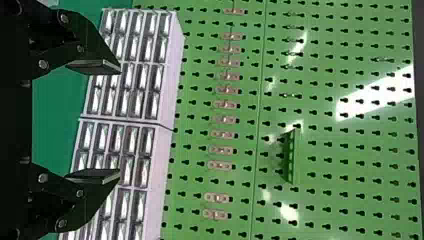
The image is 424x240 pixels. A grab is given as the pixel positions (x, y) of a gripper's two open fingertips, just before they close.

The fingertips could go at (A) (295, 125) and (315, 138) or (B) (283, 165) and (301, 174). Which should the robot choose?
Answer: B

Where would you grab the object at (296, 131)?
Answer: [[284, 154], [302, 158]]

